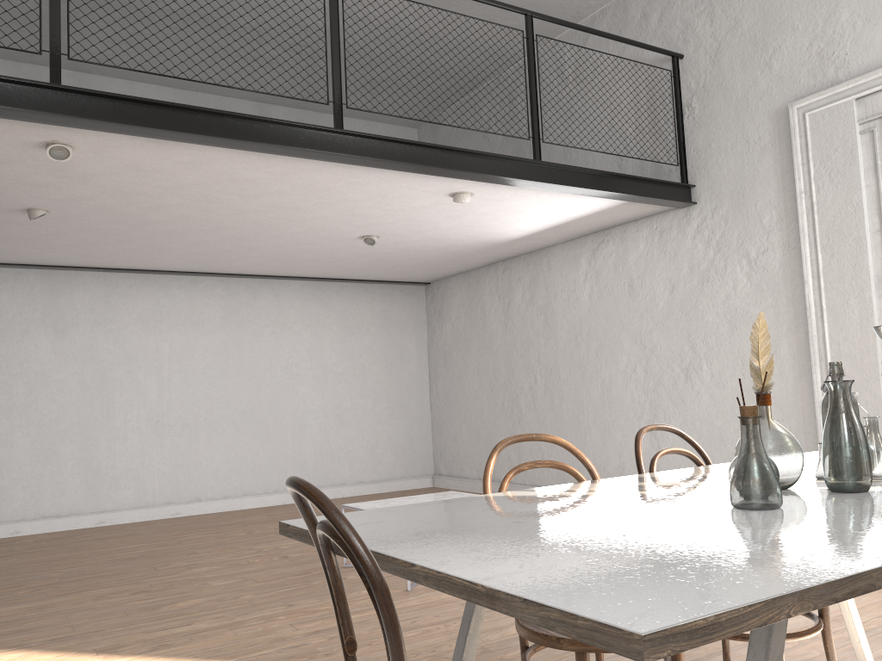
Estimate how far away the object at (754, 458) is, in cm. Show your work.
Endpoints: (755, 405), (754, 509)
Actual size ≈ 21.9 cm
Size in pixels = √((755 − 754)² + (509 − 405)²) = 104 px
Focal length ≈ 760 px
Distance = focal length × actual size / size in pixels = 760 × 21.9 / 104 = 160.0 cm
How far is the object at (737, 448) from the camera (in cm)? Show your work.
Endpoints: (739, 378), (777, 471)
Actual size ≈ 22.8 cm
Size in pixels = √((777 − 739)² + (471 − 378)²) = 100 px
Distance = focal length × actual size / size in pixels = 760 × 22.8 / 100 = 173.3 cm
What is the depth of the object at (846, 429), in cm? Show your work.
Endpoints: (839, 380), (850, 492)
Actual size ≈ 26.3 cm
Size in pixels = √((850 − 839)² + (492 − 380)²) = 113 px
Distance = focal length × actual size / size in pixels = 760 × 26.3 / 113 = 176.9 cm
